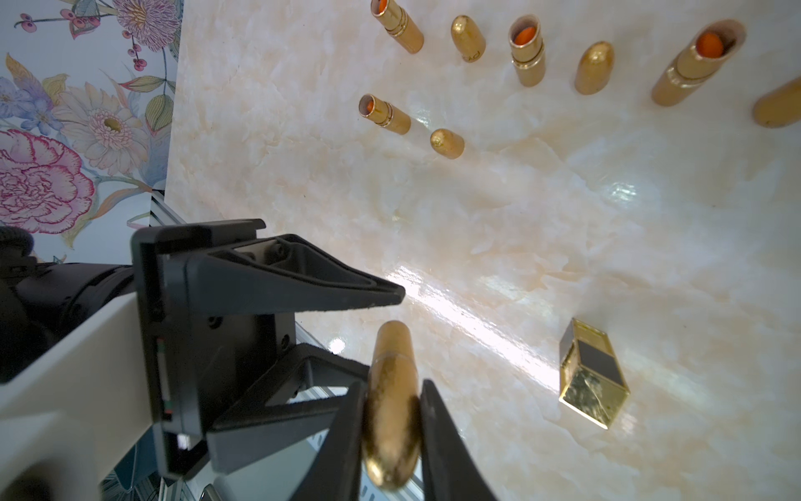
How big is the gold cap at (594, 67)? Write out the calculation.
Actual size ≈ 3.4 cm
Edges: (586, 94), (604, 41)
Apparent size = sqrt((604 - 586)^2 + (94 - 41)^2) = 56 px
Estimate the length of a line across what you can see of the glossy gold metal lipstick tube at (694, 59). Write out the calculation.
Actual size ≈ 1.9 cm
Edges: (684, 49), (711, 76)
Apparent size = sqrt((711 - 684)^2 + (76 - 49)^2) = 38 px
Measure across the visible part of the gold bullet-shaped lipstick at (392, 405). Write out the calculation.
Actual size ≈ 1.6 cm
Edges: (365, 405), (419, 405)
Apparent size = 419 - 365 = 54 px
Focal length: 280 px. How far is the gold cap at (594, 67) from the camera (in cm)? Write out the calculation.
Depth = focal length * actual size / apparent size = 280 * 3.4 / 56 = 17.0 cm
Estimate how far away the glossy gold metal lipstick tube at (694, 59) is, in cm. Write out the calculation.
Depth = focal length * actual size / apparent size = 280 * 1.9 / 38 = 14.0 cm
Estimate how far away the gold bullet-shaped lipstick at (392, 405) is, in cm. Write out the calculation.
Depth = focal length * actual size / apparent size = 280 * 1.6 / 54 = 8.3 cm
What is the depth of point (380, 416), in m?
0.080
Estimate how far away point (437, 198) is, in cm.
25.3
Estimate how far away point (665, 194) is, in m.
0.175
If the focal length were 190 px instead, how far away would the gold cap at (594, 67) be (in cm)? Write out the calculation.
Depth = focal length * actual size / apparent size = 190 * 3.4 / 56 = 11.5 cm
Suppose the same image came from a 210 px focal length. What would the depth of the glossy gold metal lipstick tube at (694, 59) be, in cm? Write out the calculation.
Depth = focal length * actual size / apparent size = 210 * 1.9 / 38 = 10.5 cm
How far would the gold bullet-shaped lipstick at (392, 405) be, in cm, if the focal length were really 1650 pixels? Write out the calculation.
Depth = focal length * actual size / apparent size = 1650 * 1.6 / 54 = 48.9 cm
